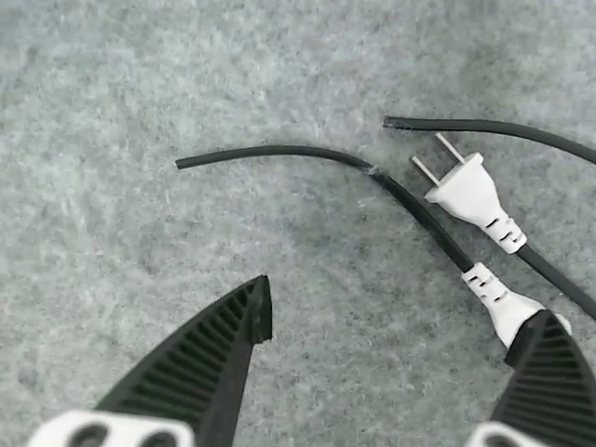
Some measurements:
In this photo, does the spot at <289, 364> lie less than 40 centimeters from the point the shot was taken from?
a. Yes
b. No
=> a.
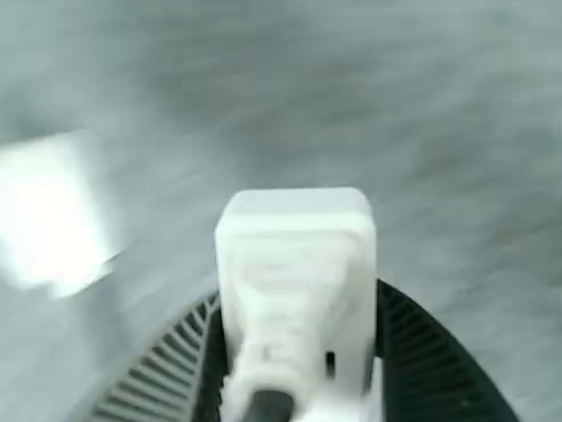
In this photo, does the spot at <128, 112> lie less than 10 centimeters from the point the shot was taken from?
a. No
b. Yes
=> a.
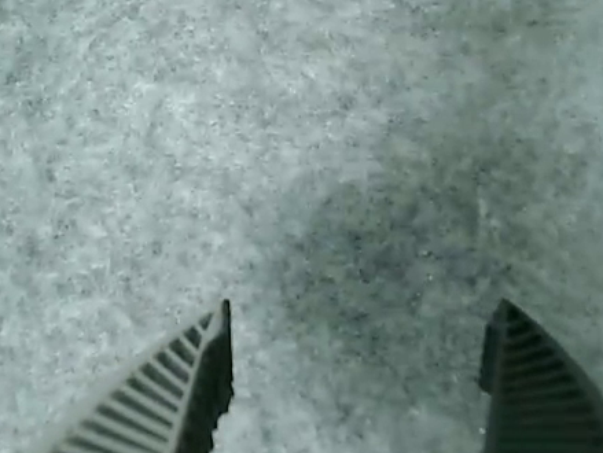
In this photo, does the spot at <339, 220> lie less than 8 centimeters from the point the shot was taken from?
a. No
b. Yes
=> a.
